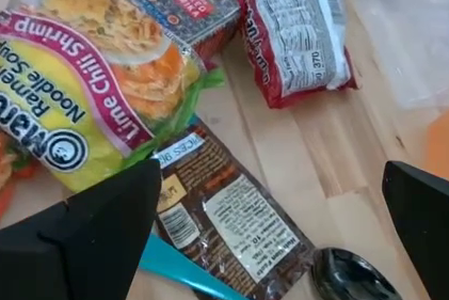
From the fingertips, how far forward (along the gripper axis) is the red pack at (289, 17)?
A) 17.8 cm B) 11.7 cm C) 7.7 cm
A
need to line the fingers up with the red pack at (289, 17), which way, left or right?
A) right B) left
A
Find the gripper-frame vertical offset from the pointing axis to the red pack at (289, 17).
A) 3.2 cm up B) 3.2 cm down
A
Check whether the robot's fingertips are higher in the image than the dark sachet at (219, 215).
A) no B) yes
B
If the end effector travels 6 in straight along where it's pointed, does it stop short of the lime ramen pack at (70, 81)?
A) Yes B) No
B
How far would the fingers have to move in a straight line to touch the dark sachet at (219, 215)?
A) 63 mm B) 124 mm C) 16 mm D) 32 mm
B
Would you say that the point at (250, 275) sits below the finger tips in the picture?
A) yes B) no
A
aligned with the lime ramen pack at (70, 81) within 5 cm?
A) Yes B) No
B
